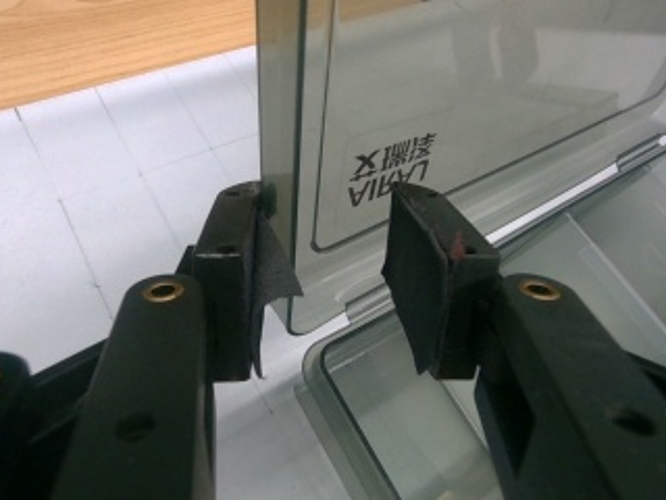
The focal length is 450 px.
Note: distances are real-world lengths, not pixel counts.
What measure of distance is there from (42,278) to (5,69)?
0.412ft

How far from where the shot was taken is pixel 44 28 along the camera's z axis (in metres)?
0.220

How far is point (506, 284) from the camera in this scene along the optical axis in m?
0.080

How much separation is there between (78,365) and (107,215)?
0.349 ft

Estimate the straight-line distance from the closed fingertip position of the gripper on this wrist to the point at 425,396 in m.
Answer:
0.080

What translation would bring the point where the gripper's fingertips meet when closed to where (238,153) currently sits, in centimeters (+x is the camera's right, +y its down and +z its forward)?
(-3.8, -3.6, 8.0)

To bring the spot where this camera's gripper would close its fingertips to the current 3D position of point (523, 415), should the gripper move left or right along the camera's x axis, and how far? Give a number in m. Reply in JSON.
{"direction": "right", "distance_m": 0.032}

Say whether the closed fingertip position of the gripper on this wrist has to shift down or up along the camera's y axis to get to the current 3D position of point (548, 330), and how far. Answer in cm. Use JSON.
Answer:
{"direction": "down", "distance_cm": 1.7}

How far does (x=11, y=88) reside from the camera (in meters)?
0.199

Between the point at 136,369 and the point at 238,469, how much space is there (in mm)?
89

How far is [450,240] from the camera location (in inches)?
3.43

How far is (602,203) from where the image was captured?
0.614 feet

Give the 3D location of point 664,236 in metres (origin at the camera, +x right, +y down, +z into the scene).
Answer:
(0.122, -0.005, 0.174)

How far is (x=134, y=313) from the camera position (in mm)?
69

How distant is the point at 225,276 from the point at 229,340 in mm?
13

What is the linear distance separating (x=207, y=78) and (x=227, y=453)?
158mm

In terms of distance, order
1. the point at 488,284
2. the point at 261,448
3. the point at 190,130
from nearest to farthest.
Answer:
the point at 488,284, the point at 261,448, the point at 190,130

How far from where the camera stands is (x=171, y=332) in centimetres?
6.6

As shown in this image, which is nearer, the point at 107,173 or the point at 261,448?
the point at 261,448

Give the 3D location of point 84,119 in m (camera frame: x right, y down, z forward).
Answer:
(-0.102, -0.053, 0.177)

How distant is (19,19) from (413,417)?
0.263m

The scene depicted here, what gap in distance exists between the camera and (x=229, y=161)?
0.605 ft

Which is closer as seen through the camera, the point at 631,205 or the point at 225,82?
the point at 631,205

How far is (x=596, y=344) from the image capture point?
0.067 m

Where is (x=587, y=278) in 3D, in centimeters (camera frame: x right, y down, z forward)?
(8.2, 0.9, 15.1)

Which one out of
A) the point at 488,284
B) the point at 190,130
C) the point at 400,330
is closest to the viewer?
the point at 488,284

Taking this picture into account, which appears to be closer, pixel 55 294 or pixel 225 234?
pixel 225 234
